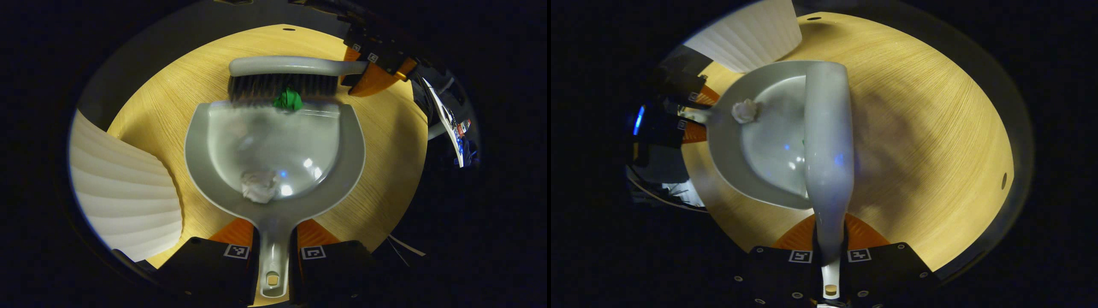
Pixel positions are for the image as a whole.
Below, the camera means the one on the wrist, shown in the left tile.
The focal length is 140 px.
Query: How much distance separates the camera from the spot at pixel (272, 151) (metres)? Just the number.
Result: 0.153
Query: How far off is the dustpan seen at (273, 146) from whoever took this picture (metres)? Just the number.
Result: 0.154
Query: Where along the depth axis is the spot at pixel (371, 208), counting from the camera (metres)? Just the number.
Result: 0.155
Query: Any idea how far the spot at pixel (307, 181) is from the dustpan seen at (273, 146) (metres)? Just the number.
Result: 0.060
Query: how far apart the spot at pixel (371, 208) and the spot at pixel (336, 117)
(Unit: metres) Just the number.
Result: 0.163
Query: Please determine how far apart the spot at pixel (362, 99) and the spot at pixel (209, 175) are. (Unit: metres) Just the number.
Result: 0.252
